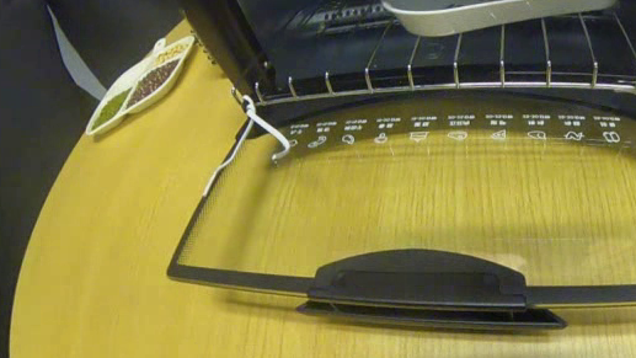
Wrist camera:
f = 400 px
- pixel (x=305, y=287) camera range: 15.4 centimeters
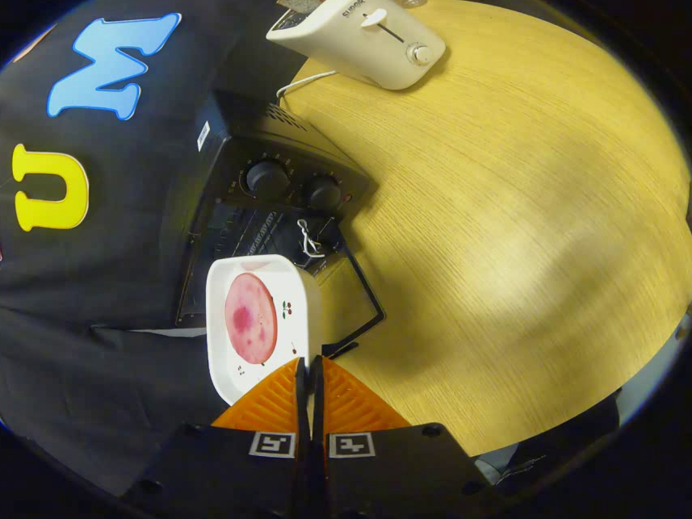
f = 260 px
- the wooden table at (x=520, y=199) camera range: 18.3 centimeters
